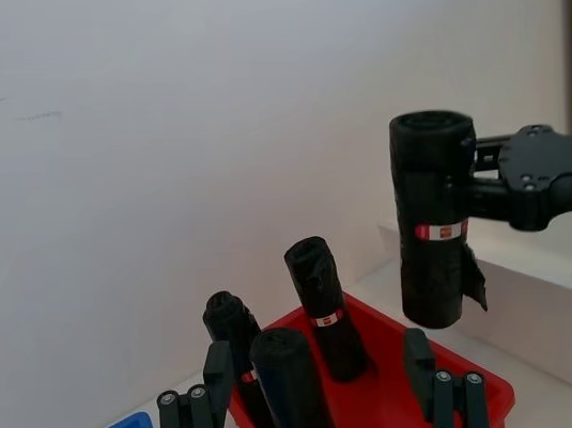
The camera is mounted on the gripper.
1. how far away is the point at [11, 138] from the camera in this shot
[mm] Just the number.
411
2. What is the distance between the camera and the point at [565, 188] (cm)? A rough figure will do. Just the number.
21
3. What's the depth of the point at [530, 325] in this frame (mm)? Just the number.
369
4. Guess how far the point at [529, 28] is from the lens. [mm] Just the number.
707
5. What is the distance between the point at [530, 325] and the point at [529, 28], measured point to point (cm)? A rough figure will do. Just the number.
58
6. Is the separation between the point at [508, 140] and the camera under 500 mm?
yes
